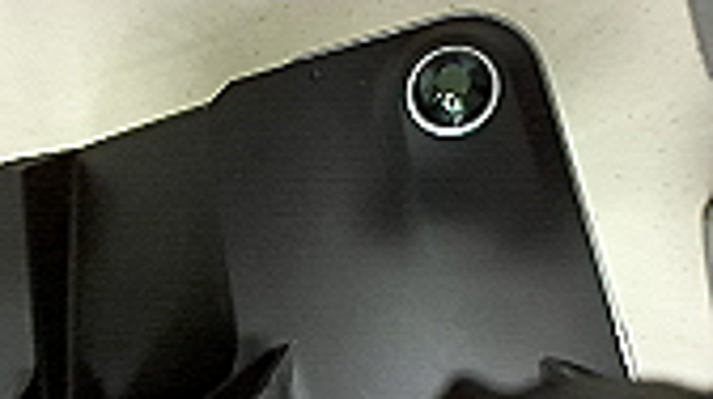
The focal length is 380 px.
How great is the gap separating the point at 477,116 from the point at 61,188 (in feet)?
1.218

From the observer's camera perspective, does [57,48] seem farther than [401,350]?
Yes

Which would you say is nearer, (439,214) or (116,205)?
(439,214)

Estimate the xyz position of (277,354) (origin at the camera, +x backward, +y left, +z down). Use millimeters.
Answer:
(-122, 25, 49)

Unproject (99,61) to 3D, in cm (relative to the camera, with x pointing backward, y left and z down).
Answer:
(-62.6, 41.8, -22.6)

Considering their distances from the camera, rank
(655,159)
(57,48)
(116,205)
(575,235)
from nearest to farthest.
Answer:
(575,235), (116,205), (655,159), (57,48)

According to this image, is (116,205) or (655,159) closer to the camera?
(116,205)

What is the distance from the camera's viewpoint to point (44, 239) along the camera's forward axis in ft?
1.105

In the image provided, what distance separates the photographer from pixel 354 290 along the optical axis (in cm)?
23.8

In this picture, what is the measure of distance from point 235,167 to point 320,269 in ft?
0.300

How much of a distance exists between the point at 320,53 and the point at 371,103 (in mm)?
50

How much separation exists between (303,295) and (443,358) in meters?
0.093

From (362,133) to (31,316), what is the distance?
31.4 centimetres

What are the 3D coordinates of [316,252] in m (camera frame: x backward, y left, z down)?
(-0.245, 0.025, 0.034)

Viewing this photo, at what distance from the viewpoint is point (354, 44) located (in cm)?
24.4

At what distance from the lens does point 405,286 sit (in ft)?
0.757

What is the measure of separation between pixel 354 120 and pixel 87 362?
1.023ft

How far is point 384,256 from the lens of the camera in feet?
0.768

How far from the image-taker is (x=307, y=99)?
25.1cm

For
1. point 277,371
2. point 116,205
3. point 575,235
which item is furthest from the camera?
point 116,205

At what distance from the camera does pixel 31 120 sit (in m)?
0.666

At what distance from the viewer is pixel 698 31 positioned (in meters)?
0.424

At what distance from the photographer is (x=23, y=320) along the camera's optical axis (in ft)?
1.029
